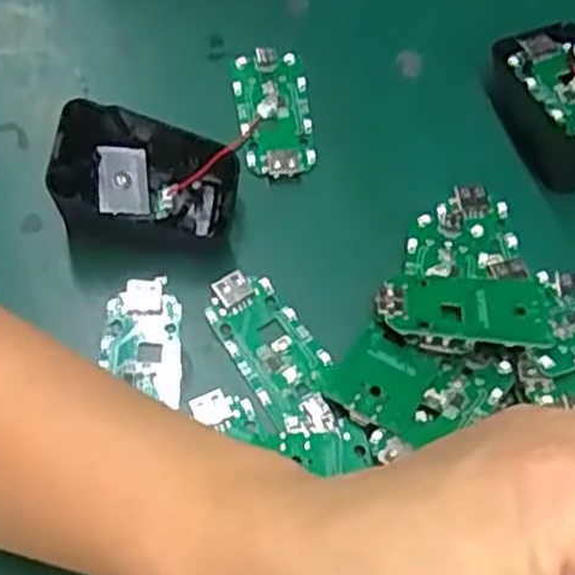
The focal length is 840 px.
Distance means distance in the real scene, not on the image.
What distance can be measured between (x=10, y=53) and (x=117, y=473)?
242 mm

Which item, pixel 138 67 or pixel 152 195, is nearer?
pixel 152 195

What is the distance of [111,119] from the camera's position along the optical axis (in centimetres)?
31.7

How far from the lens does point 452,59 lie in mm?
388

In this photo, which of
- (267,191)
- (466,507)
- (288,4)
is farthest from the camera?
(288,4)

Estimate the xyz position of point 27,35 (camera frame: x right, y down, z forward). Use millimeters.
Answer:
(-115, -111, 368)

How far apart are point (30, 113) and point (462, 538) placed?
27.1 cm

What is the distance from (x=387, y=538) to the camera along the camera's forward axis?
16.0cm

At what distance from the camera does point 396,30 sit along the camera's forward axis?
392mm

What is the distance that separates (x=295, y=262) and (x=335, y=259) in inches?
0.69

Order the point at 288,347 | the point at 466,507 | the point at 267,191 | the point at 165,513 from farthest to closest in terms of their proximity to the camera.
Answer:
the point at 267,191, the point at 288,347, the point at 165,513, the point at 466,507

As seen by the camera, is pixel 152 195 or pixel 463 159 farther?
pixel 463 159

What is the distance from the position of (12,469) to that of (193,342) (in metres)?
0.12

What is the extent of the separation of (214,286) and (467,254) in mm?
101

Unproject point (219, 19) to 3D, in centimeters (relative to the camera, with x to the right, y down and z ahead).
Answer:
(-3.1, -12.1, 38.3)

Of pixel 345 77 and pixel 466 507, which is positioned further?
pixel 345 77

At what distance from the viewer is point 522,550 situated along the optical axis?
14.9 cm

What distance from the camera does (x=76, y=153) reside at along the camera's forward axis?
0.31 metres

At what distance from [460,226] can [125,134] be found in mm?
138

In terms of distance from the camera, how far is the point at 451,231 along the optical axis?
0.34 metres

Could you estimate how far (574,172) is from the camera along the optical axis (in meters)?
0.35

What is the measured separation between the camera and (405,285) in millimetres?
321

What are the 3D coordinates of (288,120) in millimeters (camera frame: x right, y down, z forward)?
(0, -71, 363)
